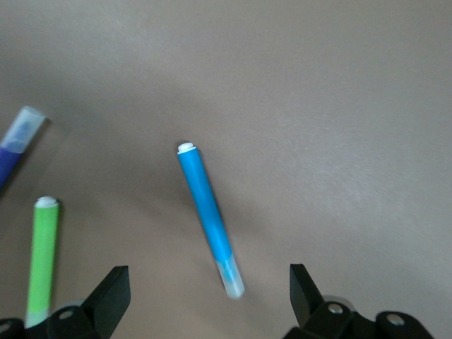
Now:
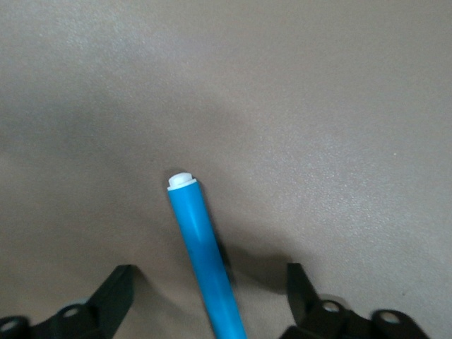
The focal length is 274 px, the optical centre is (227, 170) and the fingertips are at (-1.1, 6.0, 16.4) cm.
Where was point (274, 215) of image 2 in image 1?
[248, 169]
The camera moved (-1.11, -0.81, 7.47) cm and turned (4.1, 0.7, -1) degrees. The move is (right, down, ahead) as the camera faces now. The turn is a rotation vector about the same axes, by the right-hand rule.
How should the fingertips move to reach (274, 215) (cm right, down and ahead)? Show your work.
In image 1: (248, 169)
Lens distortion: small
Without the rotation = (248, 169) rotated by (-4.1, -0.7, 1) degrees = (245, 189)
Shift in x = 245 − 274 = -29 px
Pixels from centre = 245 − 227 = 18 px
Depth = (focal length × move right − pixels from centre × move ahead) ÷ shift = (274 × (-1.11) − 18 × 7.47) ÷ (-29) = (-304.14 − 134.46) ÷ (-29) = -438.6 ÷ (-29) = 15.1 cm
Right of the camera = (x − centre x) × depth ÷ focal length = (274 − 227) × 15.1 ÷ 274 = 2.6 cm
Down from the camera = (y − centre y) × depth ÷ focal length = (215 − 170) × 15.1 ÷ 274 = 2.5 cm
From the fingertips = (right, down, depth) − fingertips = (2.6, 2.5, 15.1) − (-1.1, 6.0, 16.4) = (3.7, -3.5, -1.3) cm
Between the fingers? no
